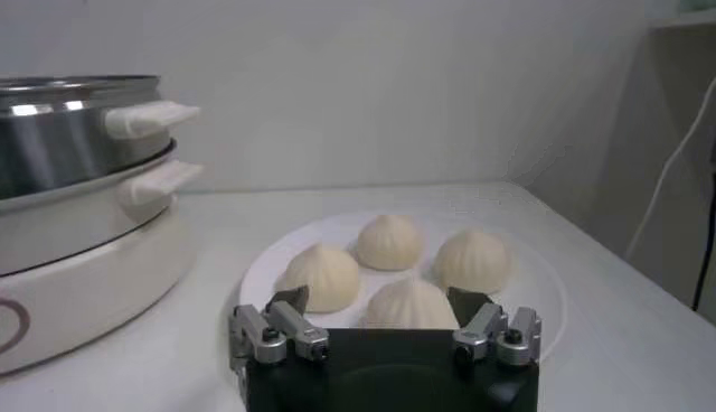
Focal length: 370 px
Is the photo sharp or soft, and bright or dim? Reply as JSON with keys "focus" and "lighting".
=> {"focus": "soft", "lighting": "dim"}
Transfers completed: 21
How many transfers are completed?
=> 21 transfers
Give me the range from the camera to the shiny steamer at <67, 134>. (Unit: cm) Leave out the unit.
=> 26.5
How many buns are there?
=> Four buns
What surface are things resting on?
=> A white tabletop
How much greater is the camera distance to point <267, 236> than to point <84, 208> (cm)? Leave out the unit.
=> 24.3
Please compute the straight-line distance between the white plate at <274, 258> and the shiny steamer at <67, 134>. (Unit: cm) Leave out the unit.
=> 23.2
